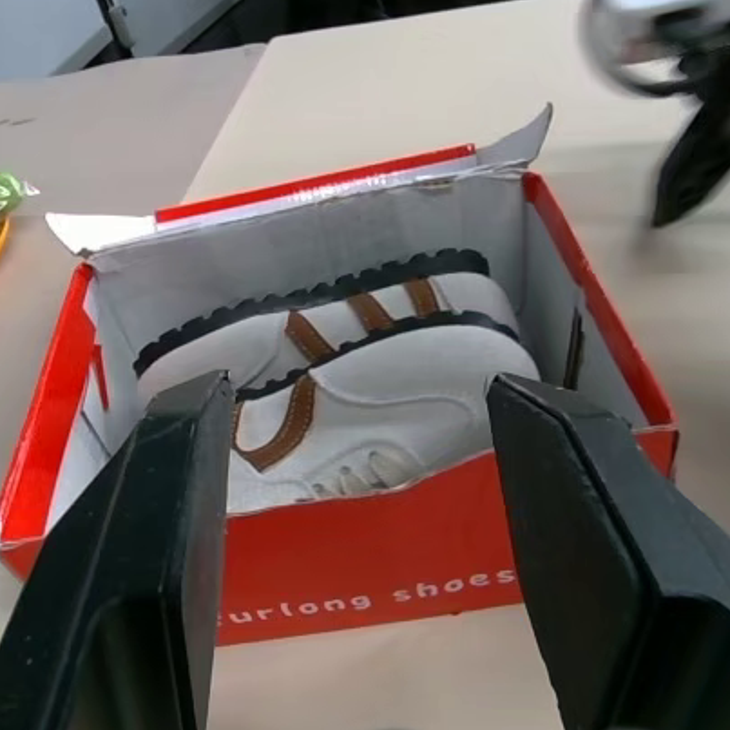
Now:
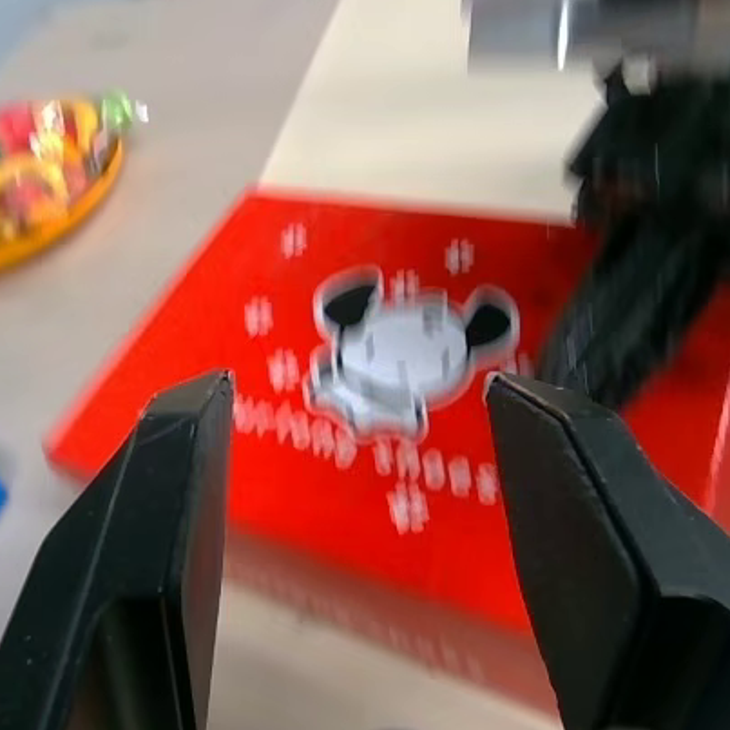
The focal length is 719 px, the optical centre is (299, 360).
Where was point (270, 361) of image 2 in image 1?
hidden
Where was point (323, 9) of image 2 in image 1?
[227, 92]
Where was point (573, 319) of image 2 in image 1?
moved
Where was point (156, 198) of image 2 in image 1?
[42, 276]
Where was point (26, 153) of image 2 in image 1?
out of view
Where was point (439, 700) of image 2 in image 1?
out of view
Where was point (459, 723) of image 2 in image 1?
out of view
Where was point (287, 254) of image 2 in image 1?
moved
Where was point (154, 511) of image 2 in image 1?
on the gripper
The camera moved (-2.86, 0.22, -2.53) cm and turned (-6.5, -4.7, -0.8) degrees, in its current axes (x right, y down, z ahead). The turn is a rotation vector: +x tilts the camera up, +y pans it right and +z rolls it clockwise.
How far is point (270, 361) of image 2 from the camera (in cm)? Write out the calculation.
Match in image 1: hidden, so can't triangulate
Depth by eye: about 24.7 cm
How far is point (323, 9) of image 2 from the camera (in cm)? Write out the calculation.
Match in image 1: (227, 92)
Lens distortion: small
Corrected for the turn = (227, 92) rotated by (6.5, 4.7, 0.8) degrees = (289, -5)
Disparity in x = 289 - 323 = -34 px
Pixels from centre = 289 - 299 = -10 px
Depth = (focal length * move right - pixels from centre * move ahead) / disparity = (719 * (-2.86) - (-10) * (-2.53)) / (-34) = (-2056.34 - 25.3) / (-34) = -2081.64 / (-34) = 61.2 cm
